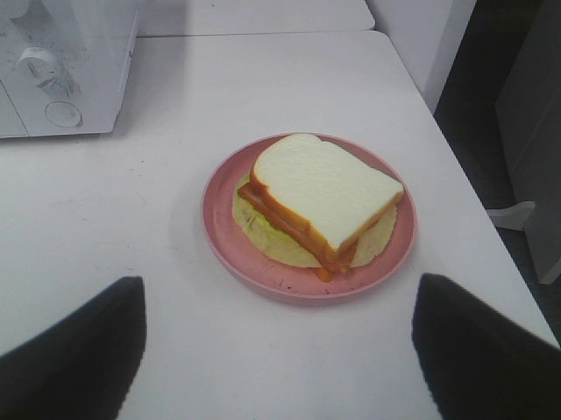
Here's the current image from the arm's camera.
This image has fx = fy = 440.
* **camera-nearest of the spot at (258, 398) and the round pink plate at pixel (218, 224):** the spot at (258, 398)
